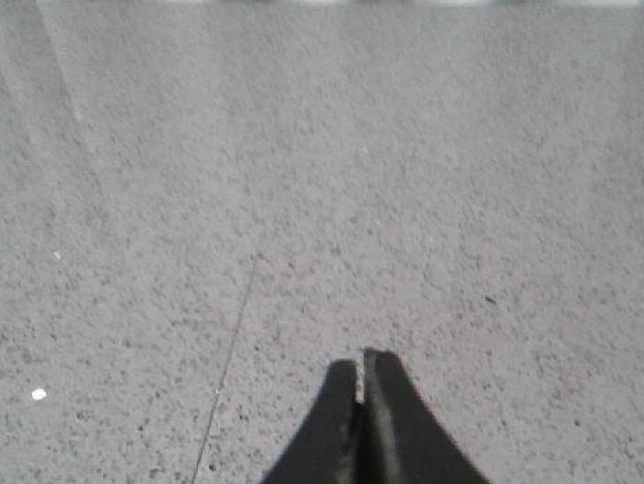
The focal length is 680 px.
Give me the depth of the spot at pixel column 442, row 414. Report lengths in cm. 29.3cm
Which one is more distant from the lens: the spot at pixel column 244, row 247 or the spot at pixel column 149, row 115? the spot at pixel column 149, row 115
If you stretched a string from the spot at pixel column 202, row 407 straight to the spot at pixel column 149, row 115, how long would it be? Report lengths in cm. 25.6cm
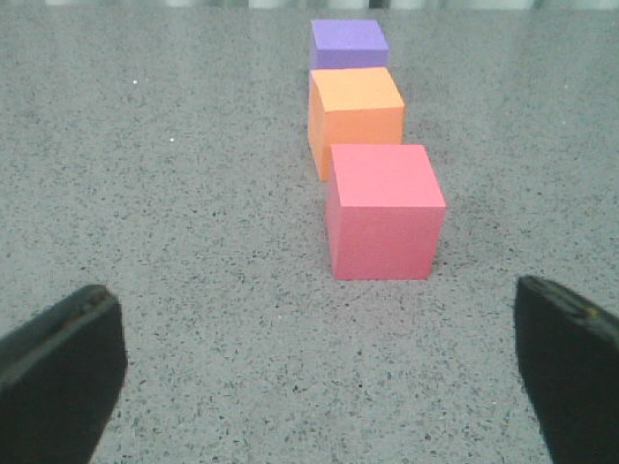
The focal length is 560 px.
Give me the depth of the spot at pixel column 410, row 357. Report lengths in cm. 31.3cm
Which one is more distant from the lens: the spot at pixel column 155, row 250 or the spot at pixel column 312, row 66? the spot at pixel column 312, row 66
If you stretched a string from the spot at pixel column 312, row 66 straight to the spot at pixel column 155, row 250, how long would it be? Report lengths in cm. 22.7cm
